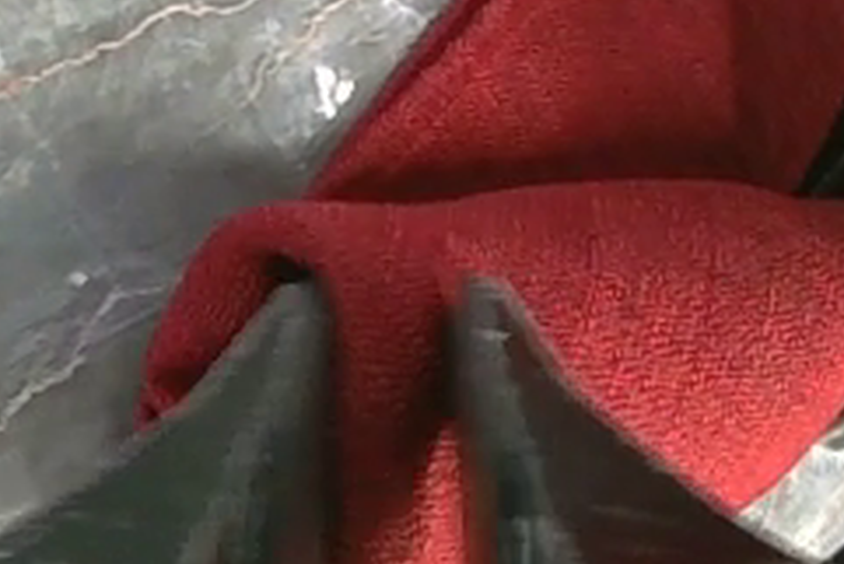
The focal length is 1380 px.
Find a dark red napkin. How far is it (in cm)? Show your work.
Position in the image: (600, 134)
Edges: (420, 49), (819, 433)
Span in pixels = sqrt((819 - 420)^2 + (433 - 49)^2) = 554 px
Actual span ≈ 7.8 cm
Depth = focal length * actual span / span in pixels = 1380 * 7.8 / 554 = 19.4 cm
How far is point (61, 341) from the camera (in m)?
0.164
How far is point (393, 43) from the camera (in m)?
0.188
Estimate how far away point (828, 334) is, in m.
0.190
